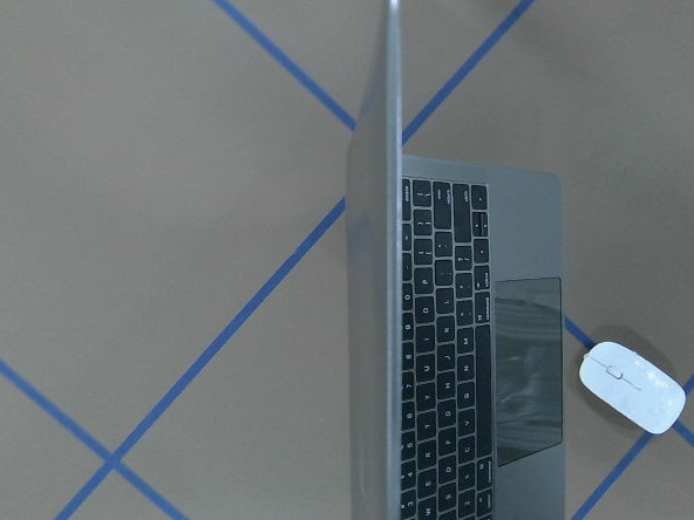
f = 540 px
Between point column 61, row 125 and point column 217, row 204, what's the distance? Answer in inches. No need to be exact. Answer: 7 inches
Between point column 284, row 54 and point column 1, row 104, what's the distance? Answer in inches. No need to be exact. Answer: 11 inches
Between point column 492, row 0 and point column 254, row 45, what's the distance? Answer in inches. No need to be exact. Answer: 10 inches
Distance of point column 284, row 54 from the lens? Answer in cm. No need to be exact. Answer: 54 centimetres
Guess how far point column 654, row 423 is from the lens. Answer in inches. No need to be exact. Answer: 22 inches
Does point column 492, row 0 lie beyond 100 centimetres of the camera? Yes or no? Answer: No
